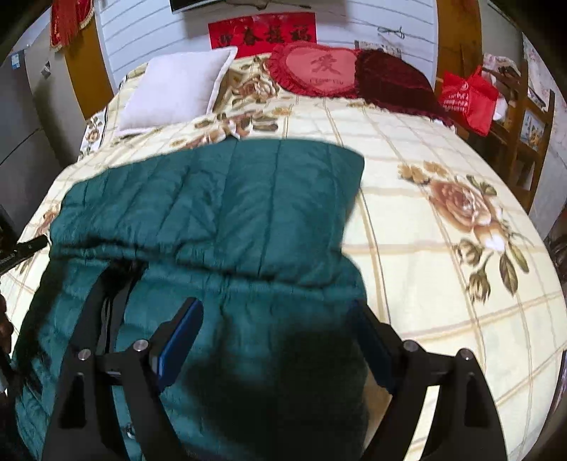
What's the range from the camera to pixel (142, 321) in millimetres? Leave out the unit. 149
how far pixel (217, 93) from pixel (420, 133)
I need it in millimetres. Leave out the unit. 646
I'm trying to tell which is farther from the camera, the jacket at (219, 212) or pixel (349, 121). pixel (349, 121)
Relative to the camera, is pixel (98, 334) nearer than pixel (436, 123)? Yes
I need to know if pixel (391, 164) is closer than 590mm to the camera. Yes
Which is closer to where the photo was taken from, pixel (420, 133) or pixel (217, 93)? pixel (420, 133)
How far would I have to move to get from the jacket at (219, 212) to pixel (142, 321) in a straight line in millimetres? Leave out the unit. 114
